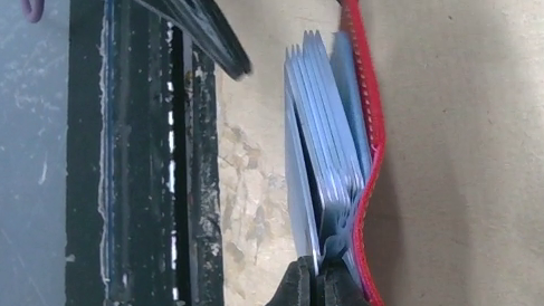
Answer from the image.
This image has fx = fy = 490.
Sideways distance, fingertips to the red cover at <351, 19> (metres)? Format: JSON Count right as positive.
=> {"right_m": 0.012}
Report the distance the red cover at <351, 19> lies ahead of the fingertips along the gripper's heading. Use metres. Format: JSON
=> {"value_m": 0.065}
